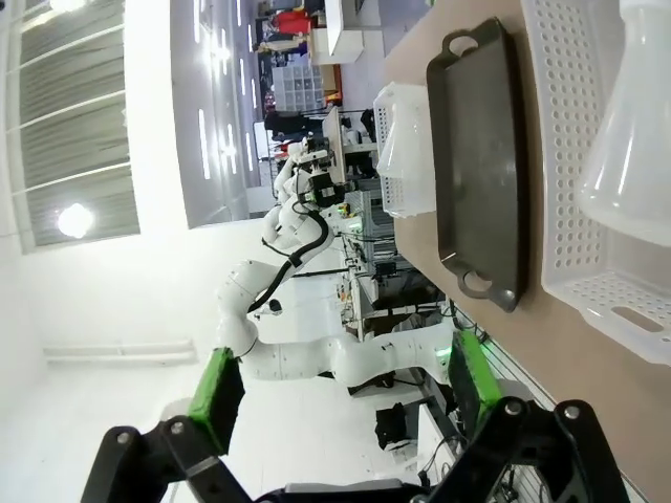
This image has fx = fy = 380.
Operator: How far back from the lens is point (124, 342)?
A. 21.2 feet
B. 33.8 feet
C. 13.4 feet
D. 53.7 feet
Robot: C
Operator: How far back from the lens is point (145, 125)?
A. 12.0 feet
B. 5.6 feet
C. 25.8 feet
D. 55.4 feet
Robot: A
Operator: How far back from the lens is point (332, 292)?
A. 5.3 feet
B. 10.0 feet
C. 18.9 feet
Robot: B
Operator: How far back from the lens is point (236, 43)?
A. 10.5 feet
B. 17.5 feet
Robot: B
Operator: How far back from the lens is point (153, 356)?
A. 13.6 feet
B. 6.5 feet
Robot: A
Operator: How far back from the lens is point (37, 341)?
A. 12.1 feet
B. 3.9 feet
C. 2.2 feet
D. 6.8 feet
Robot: A
